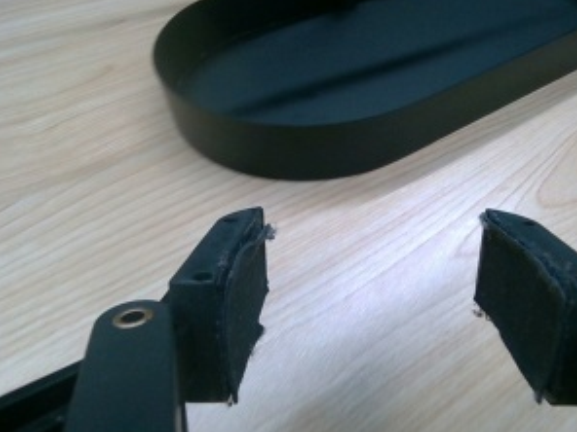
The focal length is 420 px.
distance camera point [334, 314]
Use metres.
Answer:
0.145m
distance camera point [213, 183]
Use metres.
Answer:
0.191m
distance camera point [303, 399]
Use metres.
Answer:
0.128m
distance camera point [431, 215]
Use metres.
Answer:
0.167m
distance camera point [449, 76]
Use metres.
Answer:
0.228m
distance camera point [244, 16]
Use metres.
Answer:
0.266m
